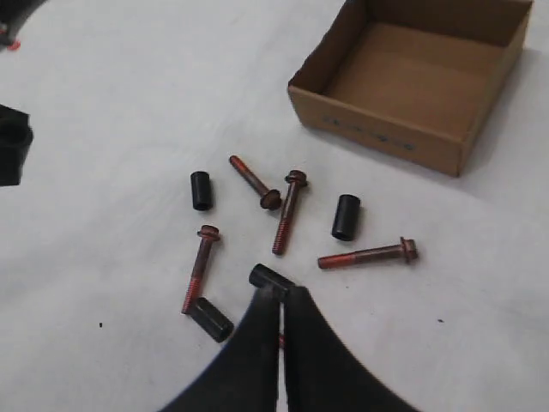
Input: What's the depth of point x=365, y=61 in this frame?
a) 74 cm b) 13 cm c) 41 cm d) 23 cm
Output: c) 41 cm
Input: Check whether the distance from the camera to point x=103, y=178 is below 70 cm.
a) No b) Yes
Output: b) Yes
Input: Which is at less depth: point x=495, y=74 or point x=35, y=270?
a) point x=495, y=74 b) point x=35, y=270
Output: a) point x=495, y=74
Input: Which one's nearer, point x=323, y=278 or point x=325, y=373?
a) point x=323, y=278 b) point x=325, y=373
Output: b) point x=325, y=373
Input: What distance separates point x=98, y=285 from the camera?
a) 20 cm b) 38 cm
Output: b) 38 cm
Input: What is the true 3D distance from point x=103, y=178 to point x=98, y=285?
a) 12 cm b) 7 cm
Output: a) 12 cm
Input: What's the spatial distance between point x=323, y=278 and point x=35, y=270?
a) 60 cm b) 28 cm
Output: b) 28 cm
